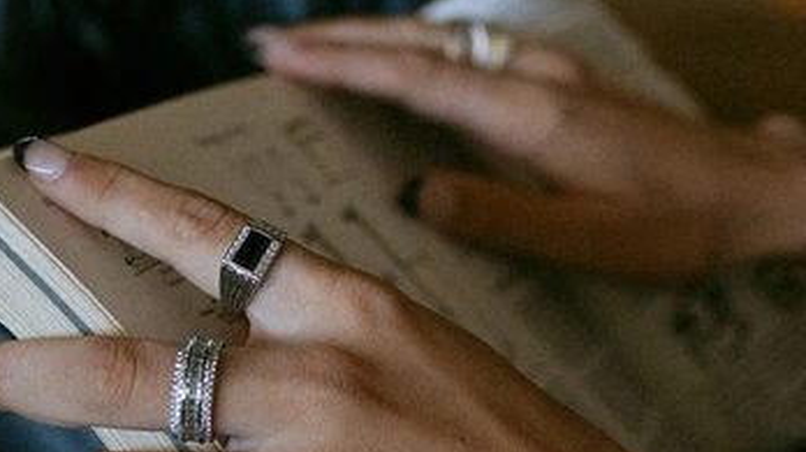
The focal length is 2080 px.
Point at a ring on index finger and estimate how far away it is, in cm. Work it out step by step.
Position in the image: (246, 265)
Opposite edges: (223, 318), (267, 223)
Size in the image = √((267 − 223)² + (318 − 223)²) = 105 px
Actual size ≈ 2.0 cm
Distance from the camera = focal length × actual size / size in the image = 2080 × 2.0 / 105 = 39.6 cm
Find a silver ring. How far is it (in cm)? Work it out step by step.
Position in the image: (195, 395)
Opposite edges: (191, 450), (198, 337)
Size in the image = √((198 − 191)² + (450 − 337)²) = 113 px
Actual size ≈ 2.1 cm
Distance from the camera = focal length × actual size / size in the image = 2080 × 2.1 / 113 = 38.7 cm
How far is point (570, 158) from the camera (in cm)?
54.8
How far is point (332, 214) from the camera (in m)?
0.478
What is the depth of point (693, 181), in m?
0.552
